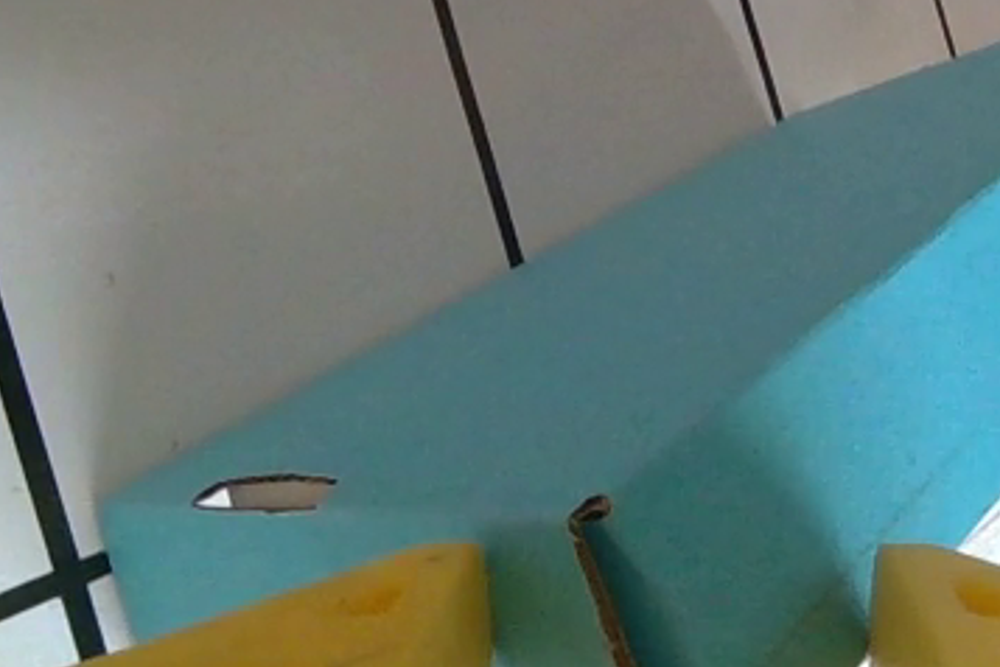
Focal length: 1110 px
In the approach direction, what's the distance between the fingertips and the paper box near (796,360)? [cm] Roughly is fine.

2cm

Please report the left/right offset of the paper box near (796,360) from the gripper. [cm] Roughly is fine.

right by 1cm

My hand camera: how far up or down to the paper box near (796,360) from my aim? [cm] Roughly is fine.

up by 1cm

